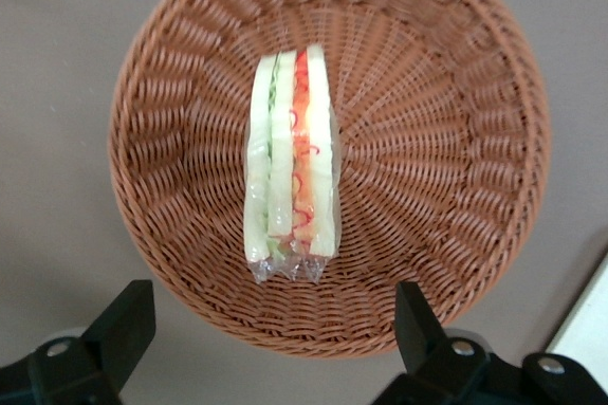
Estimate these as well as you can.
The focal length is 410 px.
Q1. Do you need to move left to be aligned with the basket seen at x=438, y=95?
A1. no

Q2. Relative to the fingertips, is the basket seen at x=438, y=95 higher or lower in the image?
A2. higher

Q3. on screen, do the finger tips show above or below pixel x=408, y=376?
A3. above

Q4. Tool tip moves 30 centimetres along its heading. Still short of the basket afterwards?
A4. no

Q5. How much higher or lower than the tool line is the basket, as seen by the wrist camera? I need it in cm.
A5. up by 7.3

